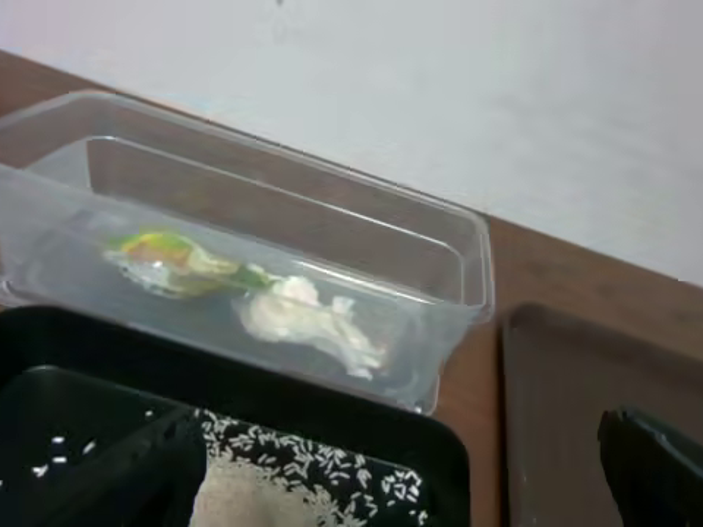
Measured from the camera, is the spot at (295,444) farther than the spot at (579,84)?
Nope.
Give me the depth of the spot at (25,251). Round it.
Estimated at 31 cm.
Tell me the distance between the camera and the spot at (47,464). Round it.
Estimated at 25 cm.
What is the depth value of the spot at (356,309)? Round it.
Approximately 29 cm.
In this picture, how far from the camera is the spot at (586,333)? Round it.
43 cm or so.
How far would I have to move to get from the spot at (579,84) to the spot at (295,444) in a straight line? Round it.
They're about 49 cm apart.
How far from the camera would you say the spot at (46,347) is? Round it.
Roughly 29 cm.
